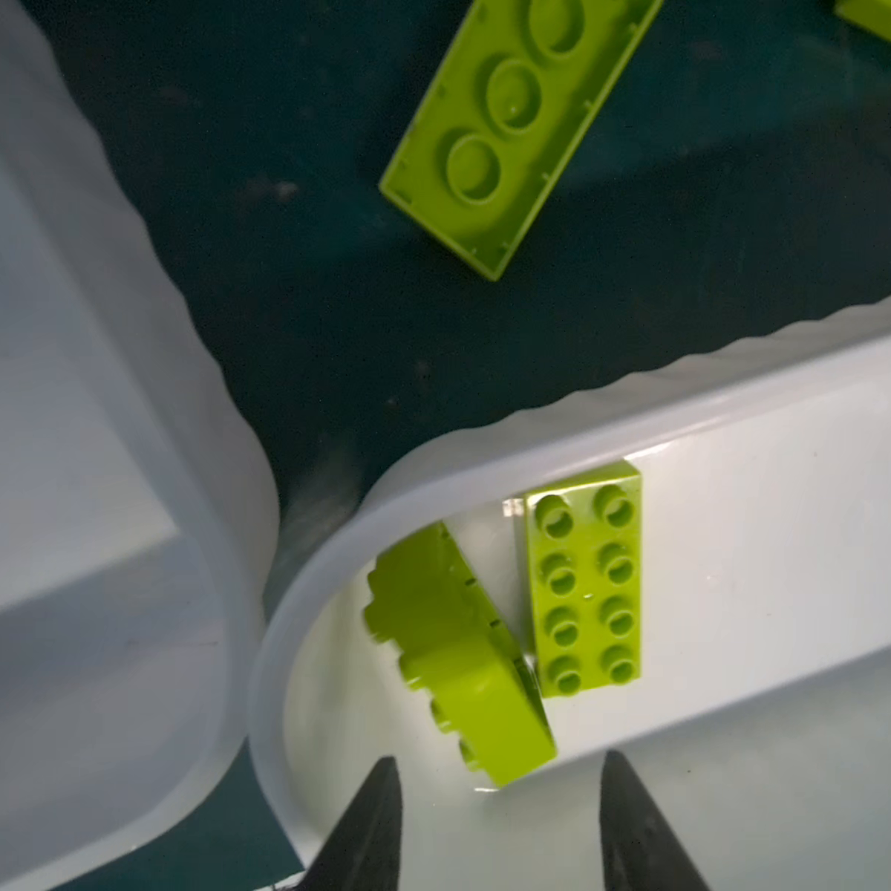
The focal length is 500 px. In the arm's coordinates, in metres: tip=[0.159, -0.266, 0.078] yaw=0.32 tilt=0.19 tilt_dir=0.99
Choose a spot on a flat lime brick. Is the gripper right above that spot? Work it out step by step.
Flat lime brick: pixel (585, 585)
Going straight down, the gripper lands at: (474, 638)
Error right in the picture ≈ 0.032 m
Error up in the picture ≈ 0.005 m
Picture right, in the arm's axes = (cos(yaw), sin(yaw)) = (cos(0.32), sin(0.32)) = (0.949, 0.315)
Picture up, in the arm's axes = (-sin(yaw), cos(yaw)) = (-0.315, 0.949)
Move = error right · picture right + error up · picture up = 0.032 · (0.949, 0.315) + 0.005 · (-0.315, 0.949) = (0.029, 0.015) m
New position = tip + move = (0.159, -0.266) + (0.029, 0.015) = (0.188, -0.251) m
Length of the move = √(0.029² + 0.015²) = 0.033 m
Lined up (within 0.02 m)? 0.033 ≥ 0.02, so no
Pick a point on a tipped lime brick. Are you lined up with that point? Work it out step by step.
Tipped lime brick: pixel (459, 664)
Going straight down, the gripper lands at: (474, 638)
Error right in the picture ≈ -0.004 m
Error up in the picture ≈ -0.007 m
Picture right, in the arm's axes = (cos(yaw), sin(yaw)) = (cos(0.32), sin(0.32)) = (0.949, 0.315)
Picture up, in the arm's axes = (-sin(yaw), cos(yaw)) = (-0.315, 0.949)
Move = error right · picture right + error up · picture up = -0.004 · (0.949, 0.315) + (-0.007) · (-0.315, 0.949) = (-0.002, -0.008) m
New position = tip + move = (0.159, -0.266) + (-0.002, -0.008) = (0.157, -0.274) m
Length of the move = √((-0.002)² + (-0.008)²) = 0.008 m
Lined up (within 0.02 m)? 0.008 < 0.02, so yes
